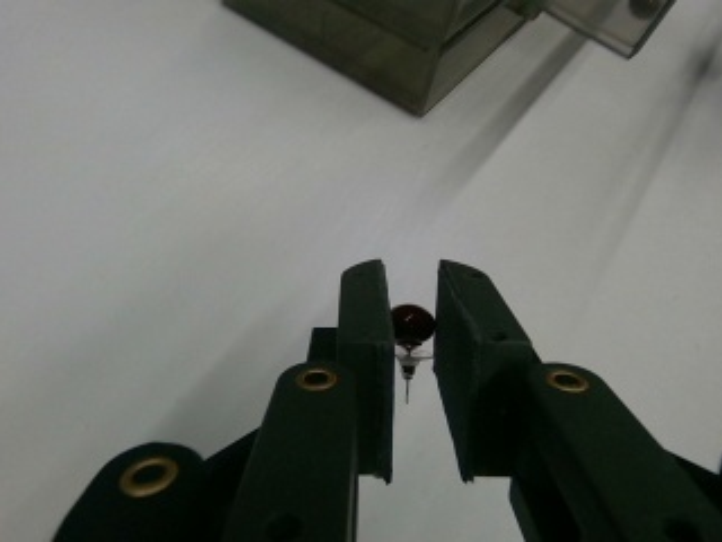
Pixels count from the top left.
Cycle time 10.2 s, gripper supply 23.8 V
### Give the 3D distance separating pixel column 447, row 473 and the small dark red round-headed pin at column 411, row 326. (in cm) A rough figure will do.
8 cm.

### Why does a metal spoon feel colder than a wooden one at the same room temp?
Metal conducts heat away from your hand faster than wood does.

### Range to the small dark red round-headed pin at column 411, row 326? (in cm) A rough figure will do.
10 cm.

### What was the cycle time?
10.2 s

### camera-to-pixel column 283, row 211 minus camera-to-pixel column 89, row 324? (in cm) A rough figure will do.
3 cm.

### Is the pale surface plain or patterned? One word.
Plain

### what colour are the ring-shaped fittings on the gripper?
Brass or gold

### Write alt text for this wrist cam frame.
Two gripper fingers sit either side of a small round-topped object above a pale surface, with a translucent container behind.

